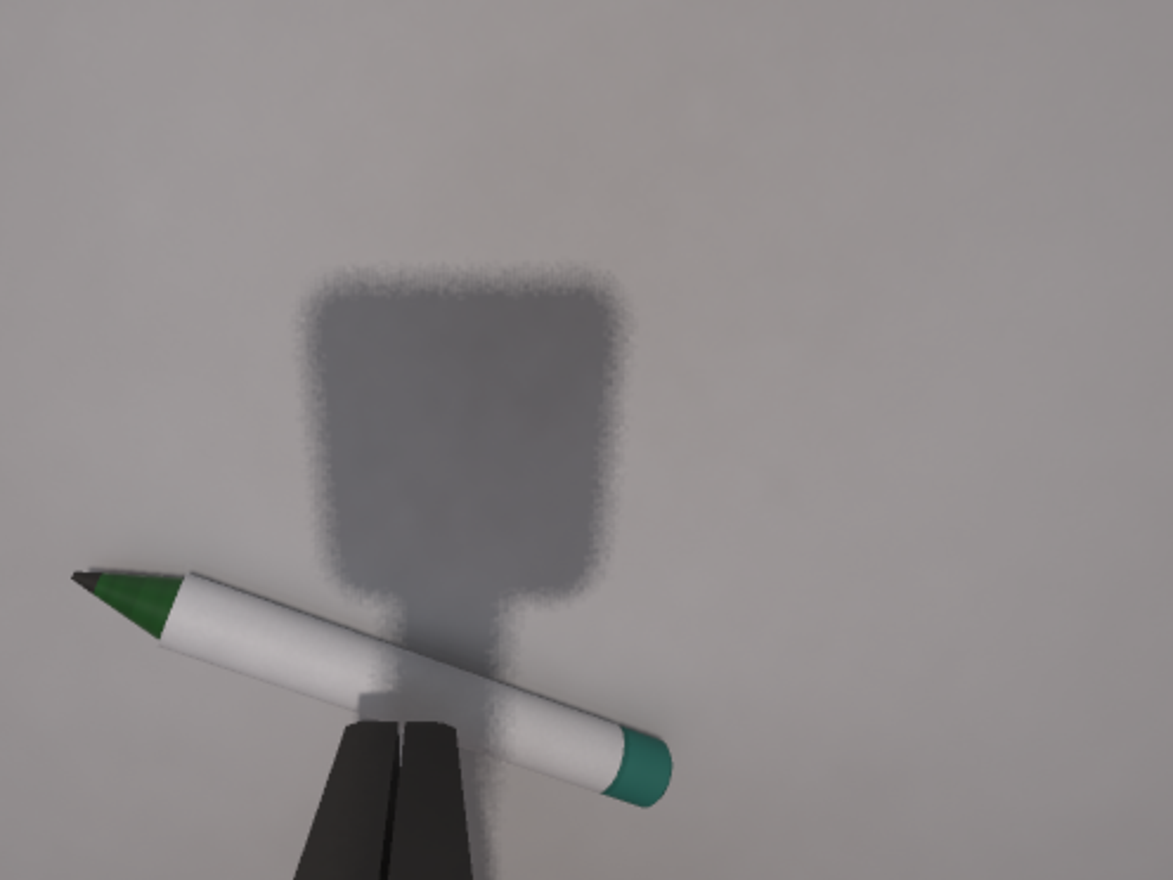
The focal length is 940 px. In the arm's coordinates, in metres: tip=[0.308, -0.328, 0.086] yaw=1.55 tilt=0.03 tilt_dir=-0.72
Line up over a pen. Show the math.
Pen: pixel (386, 682)
Where the gripper would land: (417, 610)
Offset right in the picture: about -0.004 m
Offset up in the picture: about -0.006 m
Picture right, in the arm's axes = (cos(yaw), sin(yaw)) = (cos(1.55), sin(1.55)) = (0.021, 1.000)
Picture up, in the arm's axes = (-sin(yaw), cos(yaw)) = (-1.000, 0.021)
Move = offset right * picture right + offset up * picture up = -0.004 * (0.021, 1.000) + (-0.006) * (-1.000, 0.021) = (0.006, -0.004) m
Target = tip + move = (0.308, -0.328) + (0.006, -0.004) = (0.314, -0.332) m
Distance to move = sqrt(0.006^2 + (-0.004)^2) = 0.007 m
Lined up before the move (within 0.02 m)? 0.007 < 0.02, so yes
